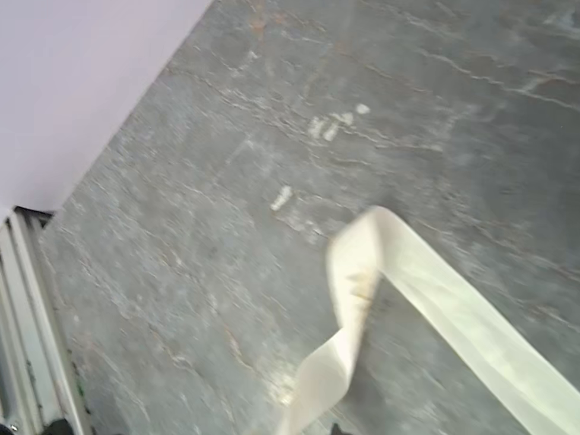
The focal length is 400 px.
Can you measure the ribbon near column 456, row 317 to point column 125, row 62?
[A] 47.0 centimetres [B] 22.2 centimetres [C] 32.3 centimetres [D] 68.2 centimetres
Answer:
C
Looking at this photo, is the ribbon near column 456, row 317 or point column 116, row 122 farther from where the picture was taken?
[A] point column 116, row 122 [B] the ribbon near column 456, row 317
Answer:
A
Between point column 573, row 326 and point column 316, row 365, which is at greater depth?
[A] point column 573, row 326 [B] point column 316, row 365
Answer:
B
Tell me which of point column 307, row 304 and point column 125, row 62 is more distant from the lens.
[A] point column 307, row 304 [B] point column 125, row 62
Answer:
B
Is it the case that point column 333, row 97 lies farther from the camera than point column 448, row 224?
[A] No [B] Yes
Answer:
B
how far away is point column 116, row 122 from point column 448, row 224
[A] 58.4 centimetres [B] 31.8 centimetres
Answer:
B
